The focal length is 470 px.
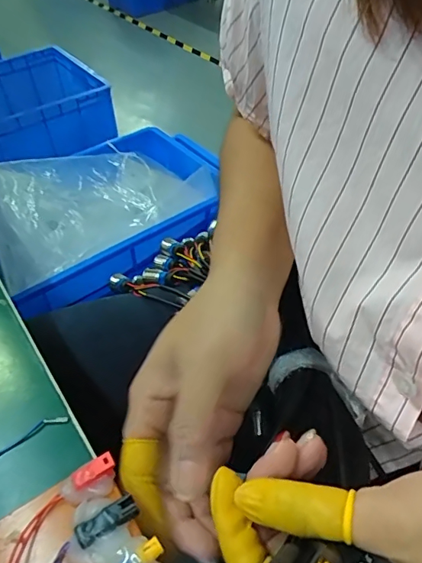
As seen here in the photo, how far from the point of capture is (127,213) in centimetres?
81.3

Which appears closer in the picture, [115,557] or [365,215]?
[115,557]

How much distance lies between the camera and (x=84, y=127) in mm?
1133

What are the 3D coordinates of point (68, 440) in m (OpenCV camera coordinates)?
(-0.074, 0.082, 0.243)

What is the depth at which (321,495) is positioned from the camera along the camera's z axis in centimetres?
19.0

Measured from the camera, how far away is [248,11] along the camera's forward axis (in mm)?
303

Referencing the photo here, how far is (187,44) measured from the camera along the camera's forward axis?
87.40 inches

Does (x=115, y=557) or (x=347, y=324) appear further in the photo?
(x=347, y=324)

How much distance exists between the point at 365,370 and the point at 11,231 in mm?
631

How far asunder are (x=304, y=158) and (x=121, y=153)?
27.54 inches

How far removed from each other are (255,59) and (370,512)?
0.27 meters

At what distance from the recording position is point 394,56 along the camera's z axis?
0.677 ft

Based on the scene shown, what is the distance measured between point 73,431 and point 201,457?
6.9 centimetres

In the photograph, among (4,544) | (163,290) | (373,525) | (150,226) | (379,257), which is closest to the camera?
(373,525)

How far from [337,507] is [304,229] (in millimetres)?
132

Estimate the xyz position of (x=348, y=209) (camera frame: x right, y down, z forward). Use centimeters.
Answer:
(6.8, -3.5, 23.4)

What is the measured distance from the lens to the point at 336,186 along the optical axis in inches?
9.25

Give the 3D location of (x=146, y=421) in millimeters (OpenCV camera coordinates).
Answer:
(-34, 75, 252)

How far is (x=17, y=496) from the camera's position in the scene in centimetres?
22.5

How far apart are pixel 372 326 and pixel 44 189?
677 millimetres

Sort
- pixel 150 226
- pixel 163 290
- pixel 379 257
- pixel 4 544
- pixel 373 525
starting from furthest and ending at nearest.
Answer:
pixel 150 226 > pixel 163 290 > pixel 379 257 > pixel 4 544 > pixel 373 525

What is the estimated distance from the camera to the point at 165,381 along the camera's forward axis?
251 mm

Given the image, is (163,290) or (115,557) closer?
(115,557)
